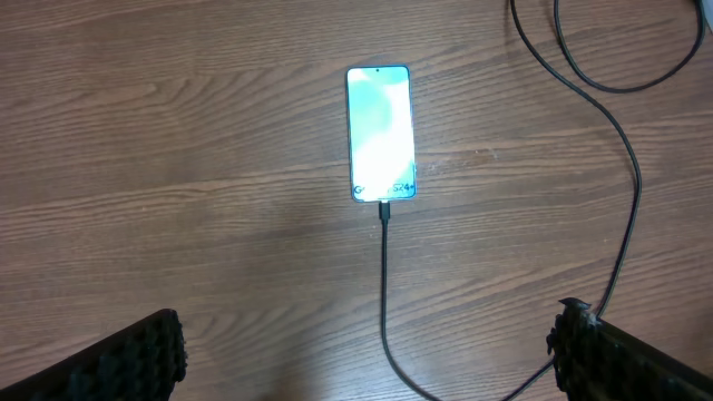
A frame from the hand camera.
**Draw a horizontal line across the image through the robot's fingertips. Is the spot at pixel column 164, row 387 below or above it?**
below

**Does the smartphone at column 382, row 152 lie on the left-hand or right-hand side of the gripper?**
right

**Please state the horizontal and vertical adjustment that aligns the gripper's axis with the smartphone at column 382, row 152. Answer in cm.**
right by 3.0 centimeters; down by 6.3 centimeters

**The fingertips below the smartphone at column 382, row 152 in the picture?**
yes

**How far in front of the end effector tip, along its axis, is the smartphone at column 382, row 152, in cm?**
approximately 33.7 centimeters

